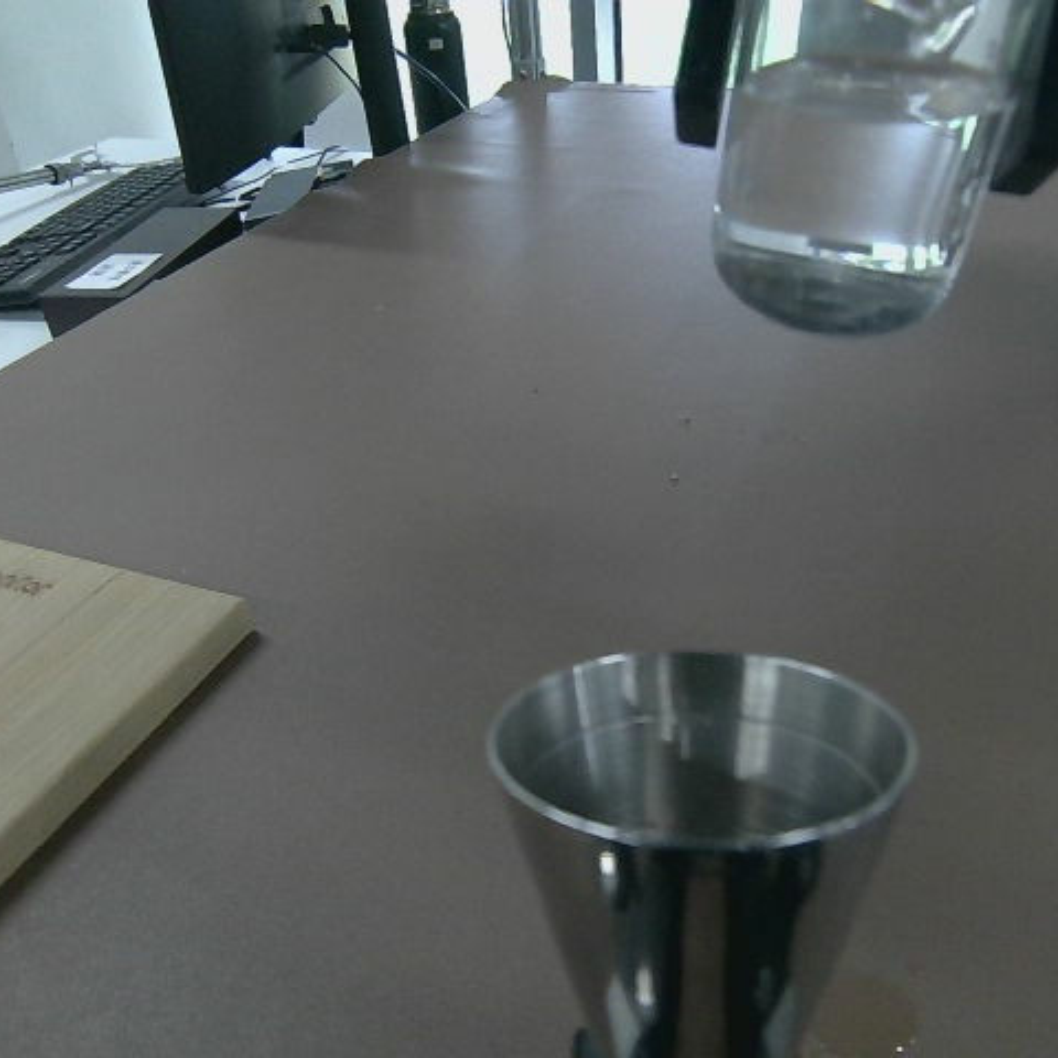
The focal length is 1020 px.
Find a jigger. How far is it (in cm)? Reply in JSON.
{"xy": [704, 799], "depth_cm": 13.6}
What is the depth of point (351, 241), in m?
0.825
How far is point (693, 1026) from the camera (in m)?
0.106
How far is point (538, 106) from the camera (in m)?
1.179
